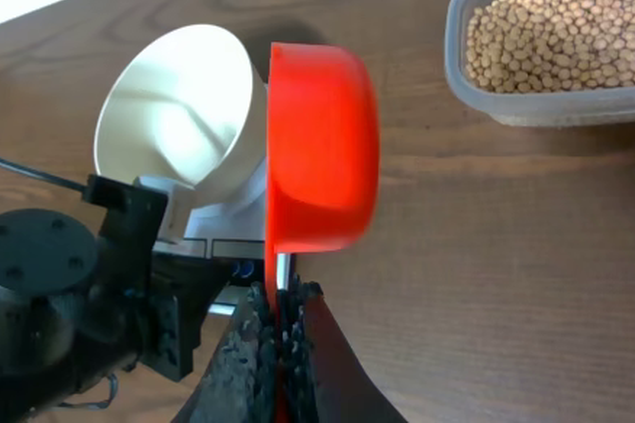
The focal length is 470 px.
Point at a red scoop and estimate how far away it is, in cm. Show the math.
Location: (324, 149)
Edges: (268, 176), (378, 178)
Apparent size = sqrt((378 - 268)^2 + (178 - 176)^2) = 110 px
Actual size: about 2.3 cm
Distance = focal length * actual size / apparent size = 470 * 2.3 / 110 = 9.8 cm
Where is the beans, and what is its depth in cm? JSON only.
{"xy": [598, 31], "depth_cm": 29.9}
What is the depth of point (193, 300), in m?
0.307
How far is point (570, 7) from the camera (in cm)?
31.2
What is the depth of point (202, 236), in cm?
43.1
